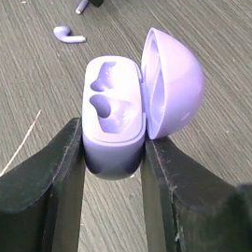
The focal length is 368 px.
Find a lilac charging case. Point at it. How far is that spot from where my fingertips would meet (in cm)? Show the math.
Where the fingertips would meet: pixel (112, 127), depth ≈ 14.9 cm
Lilac charging case: pixel (114, 112), depth ≈ 12.3 cm
Ahead = object depth - fingertip depth = 12.3 - 14.9 = -2.6 cm
Right of the fingertips ≈ 0.1 cm
Down from the fingertips ≈ -0.8 cm
Distance = √(ahead² + right² + down²) = √((-2.6)² + 0.1² + (-0.8)²) = 2.7 cm
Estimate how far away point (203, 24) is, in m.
0.331
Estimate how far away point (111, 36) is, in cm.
34.5
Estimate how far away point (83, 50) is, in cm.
34.3
